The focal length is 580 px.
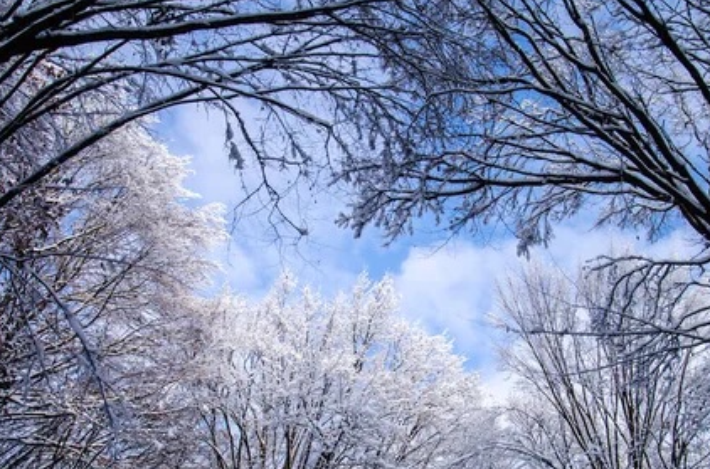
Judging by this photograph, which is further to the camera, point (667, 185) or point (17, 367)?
point (17, 367)

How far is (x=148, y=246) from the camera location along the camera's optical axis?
8.48m

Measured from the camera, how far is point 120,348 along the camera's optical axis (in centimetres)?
807

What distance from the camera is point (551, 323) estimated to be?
8399mm

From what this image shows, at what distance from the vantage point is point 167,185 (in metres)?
9.29

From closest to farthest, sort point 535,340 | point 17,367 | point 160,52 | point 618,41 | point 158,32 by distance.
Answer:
1. point 158,32
2. point 160,52
3. point 618,41
4. point 17,367
5. point 535,340

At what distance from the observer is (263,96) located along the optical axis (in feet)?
9.96

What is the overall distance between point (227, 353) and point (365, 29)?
7476 mm

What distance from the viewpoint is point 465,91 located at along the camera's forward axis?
11.6 ft

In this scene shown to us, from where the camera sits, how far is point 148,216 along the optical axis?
8.54 metres

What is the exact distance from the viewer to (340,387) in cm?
852

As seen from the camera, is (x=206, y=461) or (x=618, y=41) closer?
(x=618, y=41)

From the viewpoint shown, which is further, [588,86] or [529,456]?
[529,456]

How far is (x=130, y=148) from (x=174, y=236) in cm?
142

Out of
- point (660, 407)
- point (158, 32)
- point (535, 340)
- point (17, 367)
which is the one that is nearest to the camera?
point (158, 32)

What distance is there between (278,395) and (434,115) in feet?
20.3

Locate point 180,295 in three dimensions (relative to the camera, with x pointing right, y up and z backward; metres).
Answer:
(-2.69, -0.94, -8.95)

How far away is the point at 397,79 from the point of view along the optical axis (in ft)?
11.6

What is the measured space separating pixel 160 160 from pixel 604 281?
692 cm

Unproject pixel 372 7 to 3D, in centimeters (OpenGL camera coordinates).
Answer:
(9, 122, -323)

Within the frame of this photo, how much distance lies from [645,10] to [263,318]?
827 centimetres

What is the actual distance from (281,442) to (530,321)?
416cm

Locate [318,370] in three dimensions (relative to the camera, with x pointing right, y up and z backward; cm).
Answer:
(-54, -205, -868)
